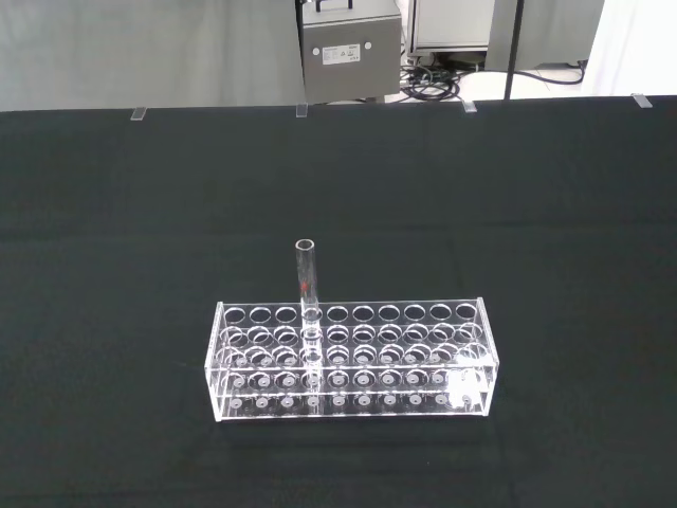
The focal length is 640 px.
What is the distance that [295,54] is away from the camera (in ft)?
6.661

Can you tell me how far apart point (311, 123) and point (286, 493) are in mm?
632

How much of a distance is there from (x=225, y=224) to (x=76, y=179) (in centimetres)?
24.6

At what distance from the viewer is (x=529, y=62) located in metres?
2.350

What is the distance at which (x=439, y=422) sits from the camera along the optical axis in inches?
23.40

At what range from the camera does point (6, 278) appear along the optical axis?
0.752 m

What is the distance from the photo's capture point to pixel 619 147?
95.7 centimetres

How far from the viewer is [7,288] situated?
0.739m

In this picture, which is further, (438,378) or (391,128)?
(391,128)

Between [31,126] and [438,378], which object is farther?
[31,126]

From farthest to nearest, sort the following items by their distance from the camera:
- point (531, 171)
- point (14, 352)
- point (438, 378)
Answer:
point (531, 171)
point (14, 352)
point (438, 378)

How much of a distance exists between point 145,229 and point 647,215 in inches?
25.13

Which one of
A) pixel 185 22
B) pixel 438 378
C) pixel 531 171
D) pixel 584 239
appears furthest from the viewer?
pixel 185 22

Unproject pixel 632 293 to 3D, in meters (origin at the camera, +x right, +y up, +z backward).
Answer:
(0.321, -0.043, -0.722)

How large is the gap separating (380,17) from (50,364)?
5.387 ft

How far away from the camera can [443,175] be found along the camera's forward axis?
90.8 cm

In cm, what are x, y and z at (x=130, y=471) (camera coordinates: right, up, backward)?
(-18.2, -18.6, -56.1)

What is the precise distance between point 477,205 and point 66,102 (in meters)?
1.586

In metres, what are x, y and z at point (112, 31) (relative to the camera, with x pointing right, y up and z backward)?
(-0.667, 0.653, -1.898)

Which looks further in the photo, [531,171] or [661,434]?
[531,171]

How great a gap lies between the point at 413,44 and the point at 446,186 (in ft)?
6.369

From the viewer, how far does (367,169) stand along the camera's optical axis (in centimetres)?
92.2

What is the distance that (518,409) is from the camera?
605mm
